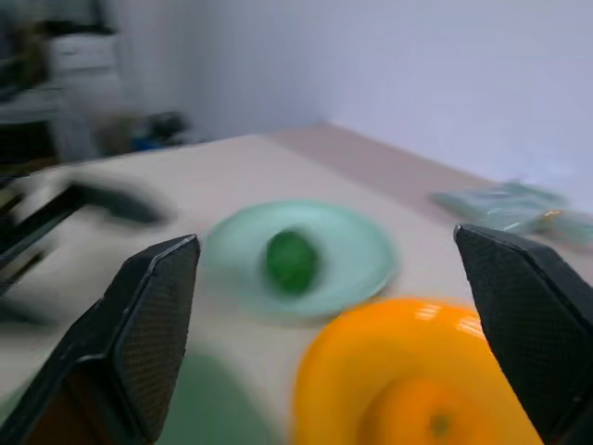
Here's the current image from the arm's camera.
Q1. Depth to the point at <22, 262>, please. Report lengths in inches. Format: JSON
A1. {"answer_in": 7.8}

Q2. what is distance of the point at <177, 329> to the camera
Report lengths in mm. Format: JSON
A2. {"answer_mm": 82}

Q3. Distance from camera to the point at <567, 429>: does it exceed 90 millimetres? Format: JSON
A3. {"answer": false}

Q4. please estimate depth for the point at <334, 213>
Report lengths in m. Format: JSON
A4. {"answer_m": 0.455}

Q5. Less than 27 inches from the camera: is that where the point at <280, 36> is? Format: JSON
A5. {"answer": false}

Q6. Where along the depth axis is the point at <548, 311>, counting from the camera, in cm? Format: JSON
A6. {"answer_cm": 6.6}

